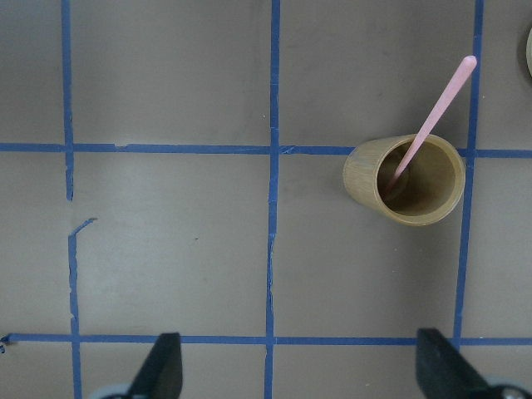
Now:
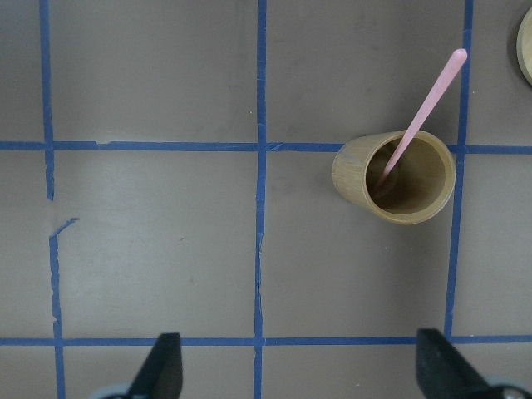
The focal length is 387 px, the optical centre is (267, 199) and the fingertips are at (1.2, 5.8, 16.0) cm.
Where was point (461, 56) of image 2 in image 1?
[471, 62]
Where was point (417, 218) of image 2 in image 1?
[427, 219]
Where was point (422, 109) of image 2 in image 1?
[433, 113]
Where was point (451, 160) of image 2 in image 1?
[461, 163]
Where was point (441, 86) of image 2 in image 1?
[451, 91]
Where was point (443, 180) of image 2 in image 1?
[453, 183]
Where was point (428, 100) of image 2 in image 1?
[439, 105]
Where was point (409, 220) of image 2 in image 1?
[419, 222]
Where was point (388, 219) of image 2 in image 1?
[399, 220]
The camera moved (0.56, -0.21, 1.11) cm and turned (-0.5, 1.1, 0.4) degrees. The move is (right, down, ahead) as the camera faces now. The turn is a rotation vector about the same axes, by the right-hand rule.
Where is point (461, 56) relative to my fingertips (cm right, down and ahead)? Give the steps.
Match in image 1: (471, 62)
Lens distortion: small
Corrected for the turn = (471, 62) rotated by (0.5, -1.1, -0.4) degrees = (461, 58)
Parallax in y = 58 - 56 = 2 px, too small to triangulate
Estimated depth ≈ 23.8 cm
Right of the camera = (x - centre x) * depth / focal length = (461 - 267) * 23.8 / 387 = 11.9 cm
Down from the camera = (y - centre y) * depth / focal length = (56 - 199) * 23.8 / 387 = -8.8 cm
Offset = (right, down, depth) - fingertips = (11.9, -8.8, 23.8) - (1.2, 5.8, 16.0) = (10.7, -14.6, 7.8) cm
Between the fingers? no
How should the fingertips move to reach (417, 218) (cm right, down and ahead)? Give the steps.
Match in image 1: (427, 219)
Lens distortion: small
Corrected for the turn = (427, 219) rotated by (0.5, -1.1, -0.4) degrees = (418, 214)
Parallax in y = 214 - 218 = -4 px, too small to triangulate
Estimated depth ≈ 34.1 cm
Right of the camera = (x - centre x) * depth / focal length = (417 - 267) * 34.1 / 387 = 13.2 cm
Down from the camera = (y - centre y) * depth / focal length = (218 - 199) * 34.1 / 387 = 1.7 cm
Offset = (right, down, depth) - fingertips = (13.2, 1.7, 34.1) - (1.2, 5.8, 16.0) = (12.0, -4.1, 18.1) cm
Between the fingers? no
